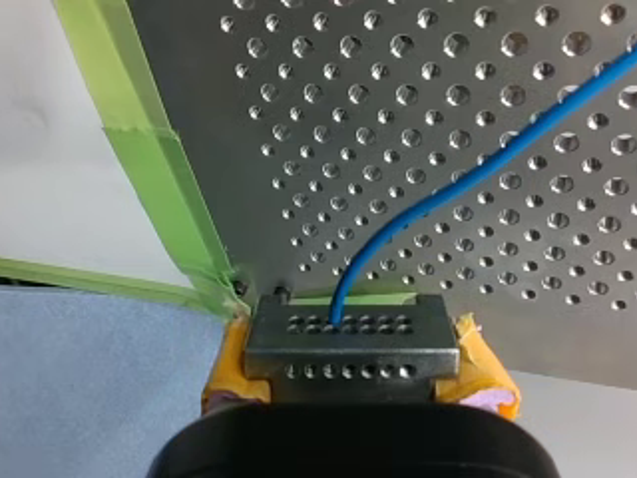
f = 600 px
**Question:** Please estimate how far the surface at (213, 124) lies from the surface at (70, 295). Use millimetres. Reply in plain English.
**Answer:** The straight-line distance between the surface at (213, 124) and the surface at (70, 295) is 251 mm.

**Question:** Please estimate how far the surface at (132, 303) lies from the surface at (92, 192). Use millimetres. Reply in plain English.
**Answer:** The straight-line distance between the surface at (132, 303) and the surface at (92, 192) is 120 mm.

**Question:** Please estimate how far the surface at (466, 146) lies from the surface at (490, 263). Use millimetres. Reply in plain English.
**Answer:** The straight-line distance between the surface at (466, 146) and the surface at (490, 263) is 71 mm.

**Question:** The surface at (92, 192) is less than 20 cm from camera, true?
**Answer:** No

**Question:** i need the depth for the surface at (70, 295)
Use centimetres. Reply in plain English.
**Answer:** The surface at (70, 295) appears at a camera distance of 47.1 cm.

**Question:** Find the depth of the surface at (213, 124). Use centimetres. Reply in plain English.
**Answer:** The surface at (213, 124) lies at roughly 28.9 cm from the camera.

